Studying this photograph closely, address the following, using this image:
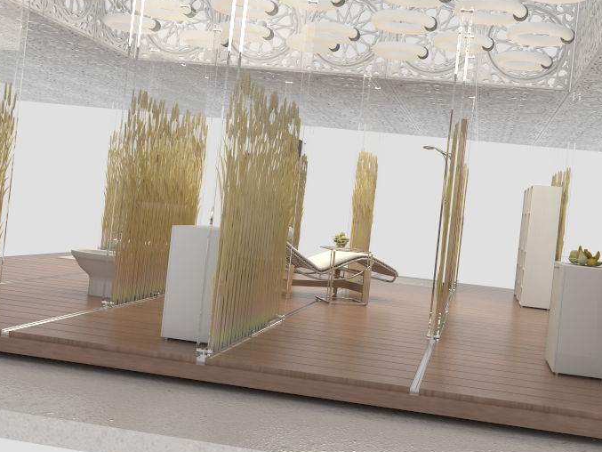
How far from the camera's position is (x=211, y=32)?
25.0ft

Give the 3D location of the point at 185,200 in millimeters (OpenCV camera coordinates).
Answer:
(-1077, -238, 7454)

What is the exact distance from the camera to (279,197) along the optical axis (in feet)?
19.2

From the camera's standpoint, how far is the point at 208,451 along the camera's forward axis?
11.9ft

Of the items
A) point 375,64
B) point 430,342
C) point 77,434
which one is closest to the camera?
point 77,434

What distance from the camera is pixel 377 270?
8.82 m

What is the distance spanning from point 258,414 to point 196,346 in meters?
0.95

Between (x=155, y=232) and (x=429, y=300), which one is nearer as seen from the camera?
(x=155, y=232)

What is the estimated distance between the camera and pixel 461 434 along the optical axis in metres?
4.12

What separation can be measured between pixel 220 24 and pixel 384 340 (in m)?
5.46

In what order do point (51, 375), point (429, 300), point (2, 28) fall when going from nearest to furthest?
1. point (51, 375)
2. point (2, 28)
3. point (429, 300)

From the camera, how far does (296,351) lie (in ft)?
16.8

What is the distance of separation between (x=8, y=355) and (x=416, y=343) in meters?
2.82

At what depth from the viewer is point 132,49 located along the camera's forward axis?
6.21 meters

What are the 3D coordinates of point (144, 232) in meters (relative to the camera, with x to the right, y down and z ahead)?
(-1.29, 0.05, 6.64)

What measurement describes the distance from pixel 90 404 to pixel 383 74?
7684mm

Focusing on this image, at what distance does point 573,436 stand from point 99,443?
8.19 ft

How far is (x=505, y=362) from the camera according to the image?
17.8 feet

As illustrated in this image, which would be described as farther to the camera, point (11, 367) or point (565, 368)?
point (565, 368)

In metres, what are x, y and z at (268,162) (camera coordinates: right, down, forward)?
(-0.22, -0.44, 5.43)

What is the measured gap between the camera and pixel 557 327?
16.9 feet

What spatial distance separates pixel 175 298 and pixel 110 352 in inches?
21.9
